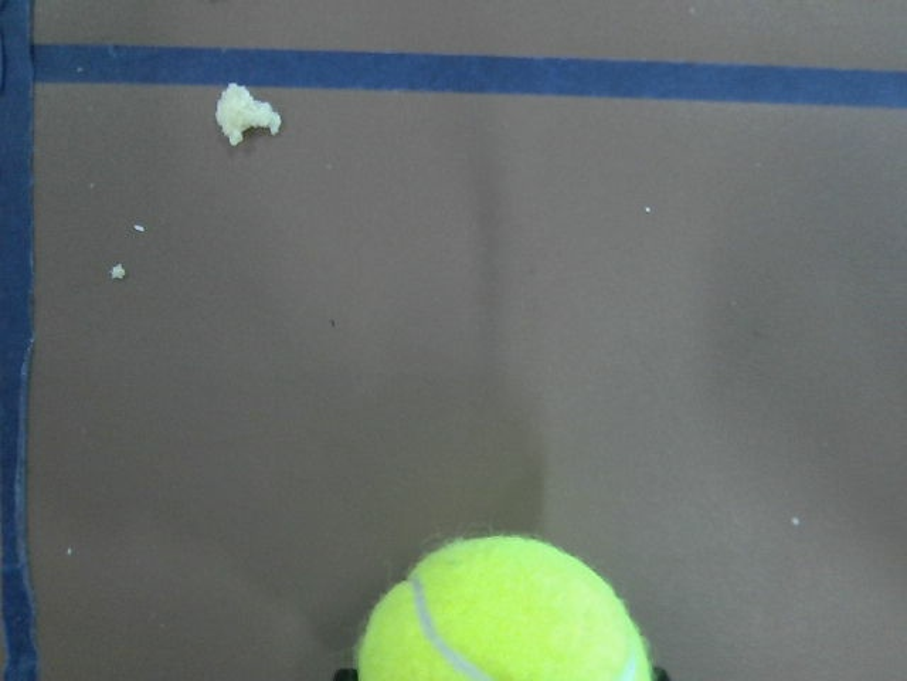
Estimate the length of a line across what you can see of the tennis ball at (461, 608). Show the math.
Actual size ≈ 5.9 cm
Edges: (374, 608), (624, 608)
Size in pixels = 624 − 374 = 250 px
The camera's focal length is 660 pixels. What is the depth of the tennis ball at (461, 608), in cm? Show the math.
Depth = focal length × actual size / size in pixels = 660 × 5.9 / 250 = 15.6 cm
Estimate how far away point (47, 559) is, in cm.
18.3
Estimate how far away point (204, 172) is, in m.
0.177
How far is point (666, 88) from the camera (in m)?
0.176
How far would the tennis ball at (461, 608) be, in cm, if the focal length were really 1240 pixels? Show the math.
Depth = focal length × actual size / size in pixels = 1240 × 5.9 / 250 = 29.3 cm
